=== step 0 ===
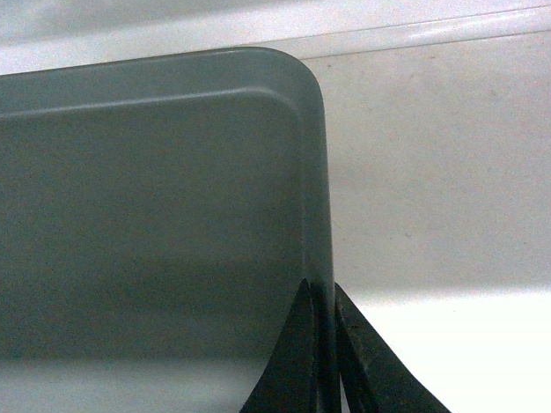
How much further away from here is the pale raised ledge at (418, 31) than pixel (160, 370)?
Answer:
approximately 19.4 centimeters
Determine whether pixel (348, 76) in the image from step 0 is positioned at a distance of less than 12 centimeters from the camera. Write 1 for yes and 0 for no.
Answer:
0
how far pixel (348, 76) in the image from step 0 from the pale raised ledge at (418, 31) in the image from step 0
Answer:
approximately 7.0 centimeters
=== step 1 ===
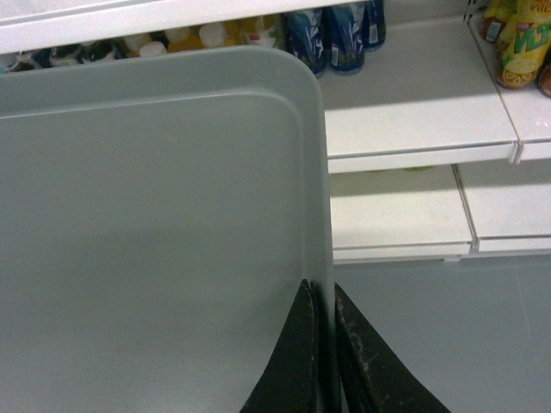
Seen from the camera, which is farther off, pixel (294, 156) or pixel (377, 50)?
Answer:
pixel (377, 50)
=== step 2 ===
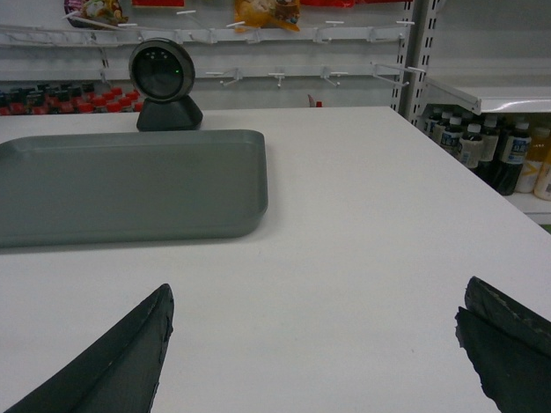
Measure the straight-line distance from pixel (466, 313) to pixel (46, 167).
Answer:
approximately 50.7 centimeters
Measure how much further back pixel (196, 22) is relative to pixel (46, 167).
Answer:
approximately 57.2 centimeters
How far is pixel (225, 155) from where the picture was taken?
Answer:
approximately 47.9 centimeters
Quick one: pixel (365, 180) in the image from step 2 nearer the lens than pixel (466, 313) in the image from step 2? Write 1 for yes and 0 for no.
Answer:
0
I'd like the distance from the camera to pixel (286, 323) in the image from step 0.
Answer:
approximately 8.0 centimeters
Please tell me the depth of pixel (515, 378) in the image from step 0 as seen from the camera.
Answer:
approximately 16.2 centimeters
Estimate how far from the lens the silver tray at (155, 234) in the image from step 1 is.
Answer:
approximately 12.3 centimeters
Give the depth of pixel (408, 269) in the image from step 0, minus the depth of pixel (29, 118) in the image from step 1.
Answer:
3.9 centimeters
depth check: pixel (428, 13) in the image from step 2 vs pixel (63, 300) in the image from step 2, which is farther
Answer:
pixel (428, 13) in the image from step 2
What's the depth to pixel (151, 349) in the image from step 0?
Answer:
approximately 10.3 centimeters
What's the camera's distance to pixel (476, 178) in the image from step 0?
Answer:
approximately 22.4 centimeters
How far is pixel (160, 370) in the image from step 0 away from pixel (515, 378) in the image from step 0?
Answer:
approximately 16.3 centimeters
